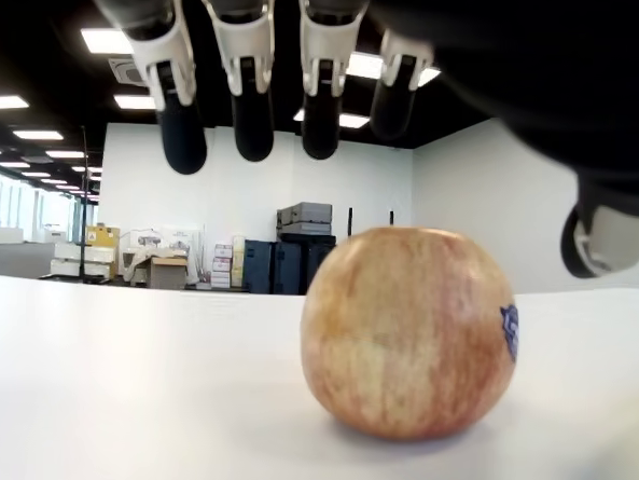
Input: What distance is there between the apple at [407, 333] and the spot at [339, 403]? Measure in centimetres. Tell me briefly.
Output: Straight-line distance, the apple at [407, 333] to the spot at [339, 403]: 3.0 centimetres.
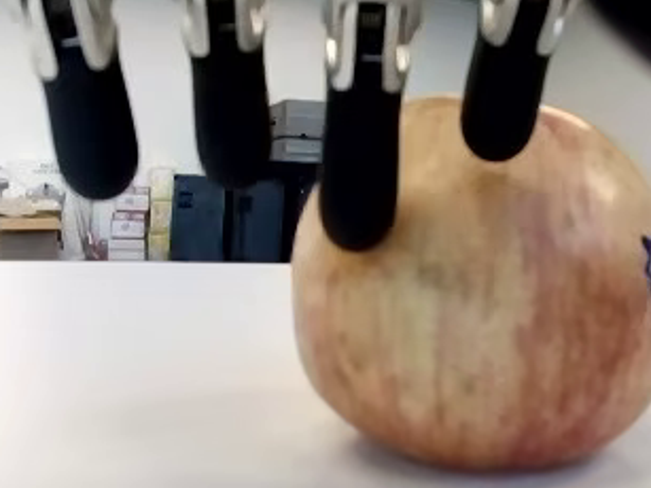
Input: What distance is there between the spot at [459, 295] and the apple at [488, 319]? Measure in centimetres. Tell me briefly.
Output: Straight-line distance, the spot at [459, 295] to the apple at [488, 319]: 0.6 centimetres.
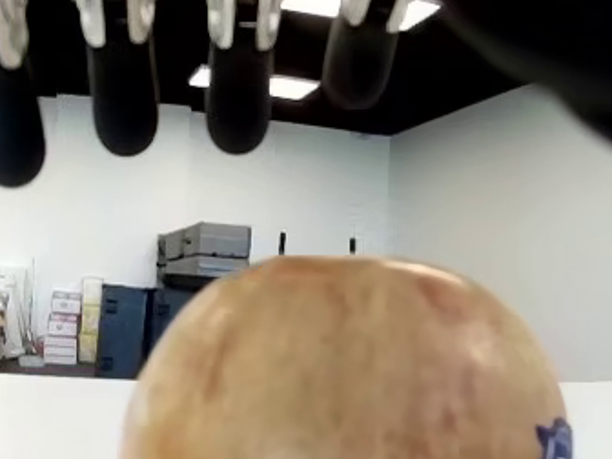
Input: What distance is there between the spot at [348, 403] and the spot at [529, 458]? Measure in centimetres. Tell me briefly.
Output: Straight-line distance, the spot at [348, 403] to the spot at [529, 458]: 3.0 centimetres.
